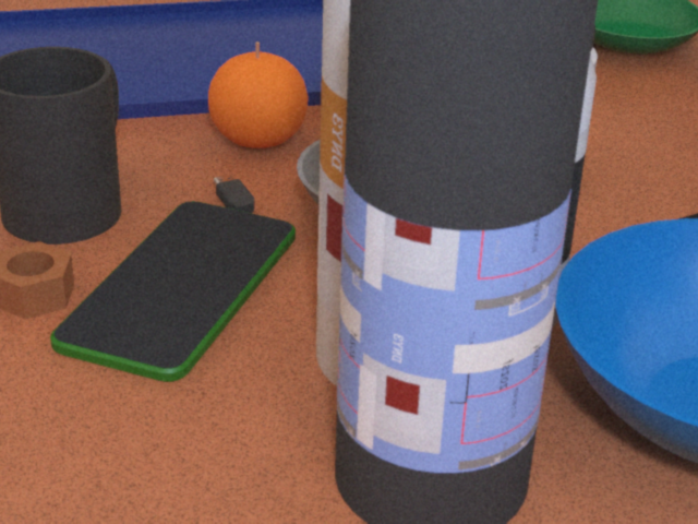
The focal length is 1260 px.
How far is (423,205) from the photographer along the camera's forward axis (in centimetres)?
45.0

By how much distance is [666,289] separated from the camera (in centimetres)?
66.0

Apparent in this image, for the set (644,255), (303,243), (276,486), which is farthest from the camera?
(303,243)

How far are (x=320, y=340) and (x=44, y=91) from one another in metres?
0.24

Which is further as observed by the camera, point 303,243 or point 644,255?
point 303,243

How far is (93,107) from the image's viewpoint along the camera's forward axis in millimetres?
695

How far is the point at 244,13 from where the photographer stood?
1021mm

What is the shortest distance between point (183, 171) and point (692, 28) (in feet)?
1.45

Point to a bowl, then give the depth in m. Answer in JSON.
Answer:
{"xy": [647, 24], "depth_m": 1.028}

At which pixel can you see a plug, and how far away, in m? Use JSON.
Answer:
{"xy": [233, 193], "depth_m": 0.762}

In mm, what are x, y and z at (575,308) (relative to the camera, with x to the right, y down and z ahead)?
(111, 23, 616)

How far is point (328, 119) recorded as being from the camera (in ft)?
1.83

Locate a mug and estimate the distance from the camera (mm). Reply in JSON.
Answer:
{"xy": [53, 143], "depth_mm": 692}

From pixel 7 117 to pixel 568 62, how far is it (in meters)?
0.36

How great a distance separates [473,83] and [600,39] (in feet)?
1.89

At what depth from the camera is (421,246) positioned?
0.46 meters

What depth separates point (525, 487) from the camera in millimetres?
551

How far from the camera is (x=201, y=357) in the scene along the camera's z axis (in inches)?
25.10

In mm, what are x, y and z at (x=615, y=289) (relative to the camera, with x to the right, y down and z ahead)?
(137, 14, 646)
